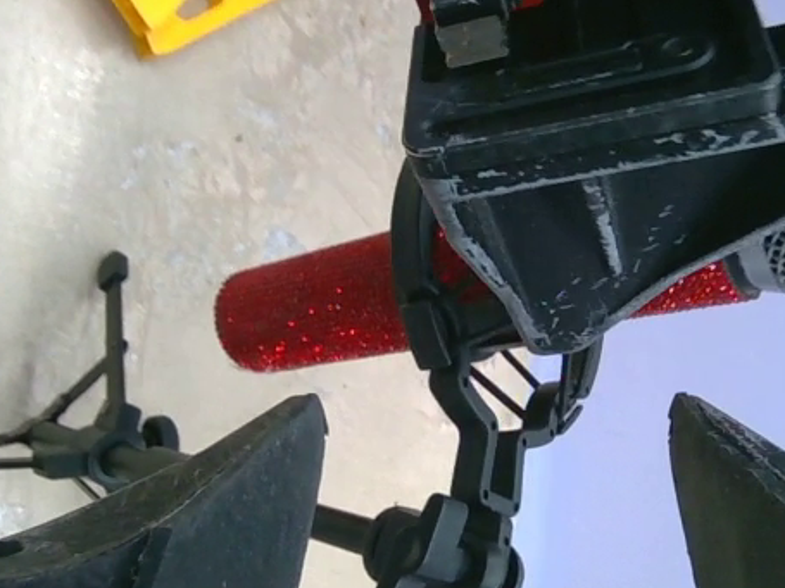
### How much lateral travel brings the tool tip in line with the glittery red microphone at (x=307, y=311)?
6.1 cm to the left.

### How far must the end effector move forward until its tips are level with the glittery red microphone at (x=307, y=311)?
8.8 cm more.

